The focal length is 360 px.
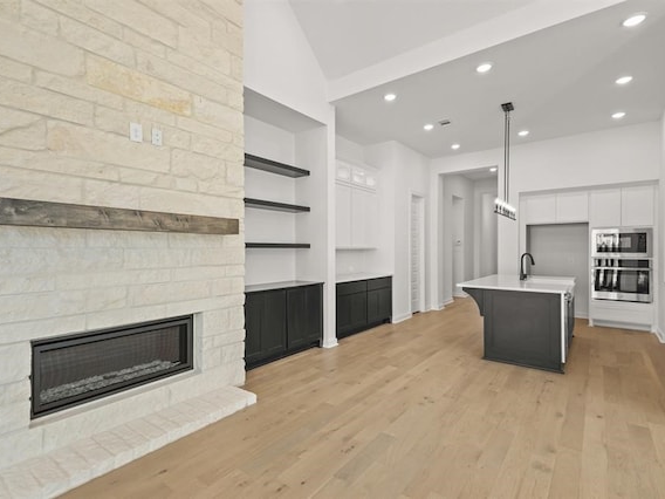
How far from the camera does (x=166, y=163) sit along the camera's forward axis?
267 cm

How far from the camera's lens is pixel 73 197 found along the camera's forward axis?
7.14 feet

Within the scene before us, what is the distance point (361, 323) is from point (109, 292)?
3.66 metres

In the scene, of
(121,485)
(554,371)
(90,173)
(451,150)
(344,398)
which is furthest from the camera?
(451,150)

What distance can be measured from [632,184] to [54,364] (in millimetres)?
7333

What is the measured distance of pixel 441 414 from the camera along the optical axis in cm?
273

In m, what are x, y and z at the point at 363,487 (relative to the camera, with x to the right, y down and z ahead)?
(0.16, 1.25, 1.89)

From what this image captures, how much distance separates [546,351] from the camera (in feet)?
12.1

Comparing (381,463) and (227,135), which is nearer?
(381,463)

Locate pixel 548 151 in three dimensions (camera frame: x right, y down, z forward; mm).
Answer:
(3611, -1637, 6034)

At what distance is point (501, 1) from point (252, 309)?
3.73m

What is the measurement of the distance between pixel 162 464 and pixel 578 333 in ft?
18.7

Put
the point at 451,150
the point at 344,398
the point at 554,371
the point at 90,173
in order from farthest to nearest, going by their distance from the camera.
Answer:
the point at 451,150
the point at 554,371
the point at 344,398
the point at 90,173

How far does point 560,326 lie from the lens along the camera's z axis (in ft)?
11.8

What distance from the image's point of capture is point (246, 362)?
3665mm

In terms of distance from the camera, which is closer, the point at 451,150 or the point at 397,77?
the point at 397,77

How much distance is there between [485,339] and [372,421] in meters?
2.07

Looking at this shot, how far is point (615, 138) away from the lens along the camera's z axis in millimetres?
5525

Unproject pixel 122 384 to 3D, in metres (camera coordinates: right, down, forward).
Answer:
(-1.48, 0.95, 2.51)

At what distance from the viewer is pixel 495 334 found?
13.2ft

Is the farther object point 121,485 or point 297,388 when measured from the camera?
point 297,388

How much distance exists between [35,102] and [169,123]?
0.81 m

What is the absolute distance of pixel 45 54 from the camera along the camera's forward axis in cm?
206
